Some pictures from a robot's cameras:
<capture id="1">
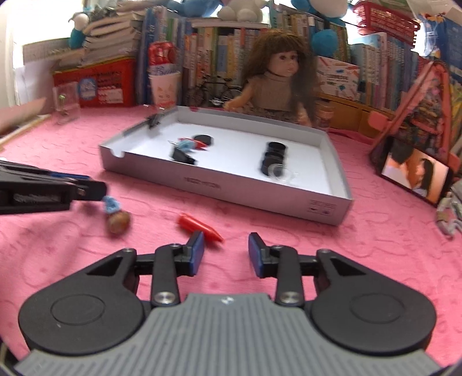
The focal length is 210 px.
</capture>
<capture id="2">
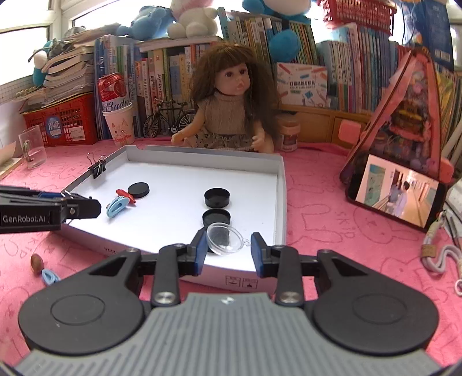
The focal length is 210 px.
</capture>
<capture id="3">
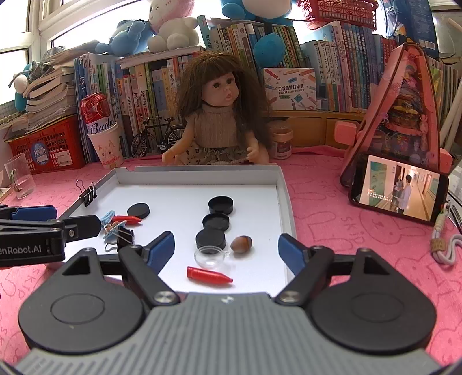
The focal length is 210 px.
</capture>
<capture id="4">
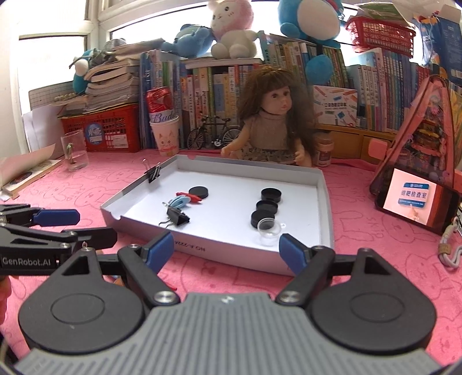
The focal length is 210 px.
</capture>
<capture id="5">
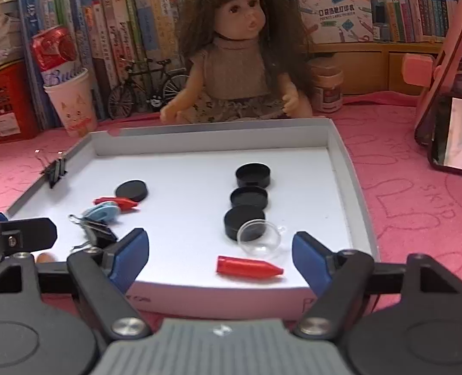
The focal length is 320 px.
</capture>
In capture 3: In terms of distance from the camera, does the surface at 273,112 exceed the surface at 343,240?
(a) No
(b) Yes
(b) Yes
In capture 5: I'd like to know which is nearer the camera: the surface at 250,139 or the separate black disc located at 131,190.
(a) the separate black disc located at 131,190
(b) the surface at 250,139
(a) the separate black disc located at 131,190
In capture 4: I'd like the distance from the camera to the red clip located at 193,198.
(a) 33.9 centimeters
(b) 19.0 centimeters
(a) 33.9 centimeters
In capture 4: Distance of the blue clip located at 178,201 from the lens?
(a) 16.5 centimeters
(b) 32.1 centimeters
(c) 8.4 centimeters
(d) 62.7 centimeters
(b) 32.1 centimeters
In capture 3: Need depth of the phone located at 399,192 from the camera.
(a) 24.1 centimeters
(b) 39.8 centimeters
(a) 24.1 centimeters
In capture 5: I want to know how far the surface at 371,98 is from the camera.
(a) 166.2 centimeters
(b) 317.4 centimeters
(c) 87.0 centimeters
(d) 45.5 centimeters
(d) 45.5 centimeters
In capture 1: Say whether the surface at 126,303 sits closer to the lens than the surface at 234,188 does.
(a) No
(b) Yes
(b) Yes
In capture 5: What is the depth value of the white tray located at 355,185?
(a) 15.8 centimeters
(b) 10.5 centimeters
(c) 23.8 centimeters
(c) 23.8 centimeters
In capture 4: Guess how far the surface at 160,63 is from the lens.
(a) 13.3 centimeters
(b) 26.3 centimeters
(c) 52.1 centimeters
(c) 52.1 centimeters
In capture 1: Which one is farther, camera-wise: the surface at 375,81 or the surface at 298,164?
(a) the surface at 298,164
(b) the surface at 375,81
(b) the surface at 375,81
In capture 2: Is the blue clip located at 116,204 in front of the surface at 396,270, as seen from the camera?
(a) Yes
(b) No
(b) No
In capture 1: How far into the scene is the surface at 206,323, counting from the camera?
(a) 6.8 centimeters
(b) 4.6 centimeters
(b) 4.6 centimeters
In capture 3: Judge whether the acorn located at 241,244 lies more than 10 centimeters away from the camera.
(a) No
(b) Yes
(b) Yes
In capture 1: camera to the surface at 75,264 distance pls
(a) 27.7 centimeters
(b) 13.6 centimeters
(b) 13.6 centimeters
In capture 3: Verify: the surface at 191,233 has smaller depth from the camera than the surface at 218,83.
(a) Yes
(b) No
(a) Yes
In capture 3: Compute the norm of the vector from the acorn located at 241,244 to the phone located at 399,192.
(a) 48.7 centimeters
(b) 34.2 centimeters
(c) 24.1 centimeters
(c) 24.1 centimeters
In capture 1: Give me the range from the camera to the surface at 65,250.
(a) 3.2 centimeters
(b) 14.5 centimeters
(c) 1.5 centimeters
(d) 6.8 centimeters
(b) 14.5 centimeters
